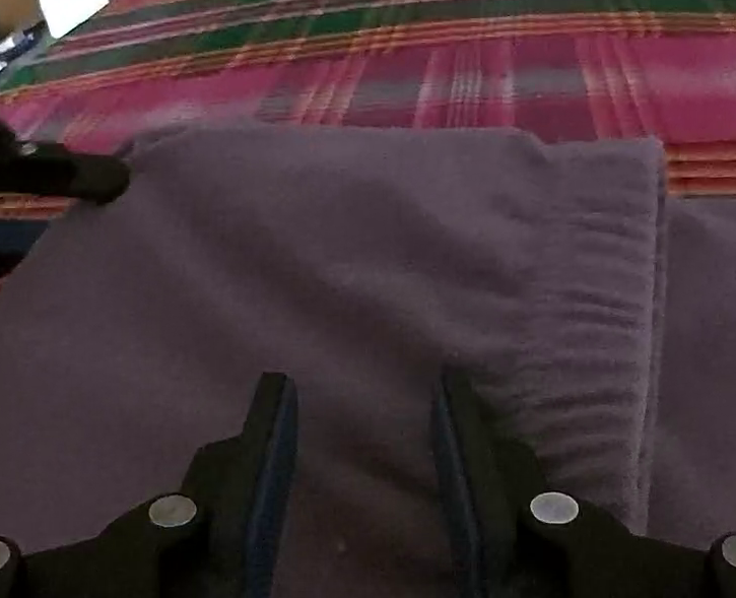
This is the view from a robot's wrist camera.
1. Depth reading at the surface at (726, 364)?
13.1 cm
2. Need the camera-distance difference: the surface at (529, 28) minus the surface at (308, 251).
13.3 cm
3. Taking depth into account, what's the distance between the surface at (529, 28) and the surface at (498, 417)?
25.3 cm
4. What is the depth value of the surface at (668, 486)?
11.6 cm
5. Is the surface at (498, 417) or the surface at (80, 405) the nearer one?
the surface at (498, 417)
6. Is the separation between the surface at (735, 89) and the camera under 15 cm? Yes or no?
no
7. From the surface at (735, 89), how far is the surface at (308, 251)?
20.4 cm
8. Tell me how far it is between the surface at (668, 486) and the surface at (80, 405).
14.4 cm
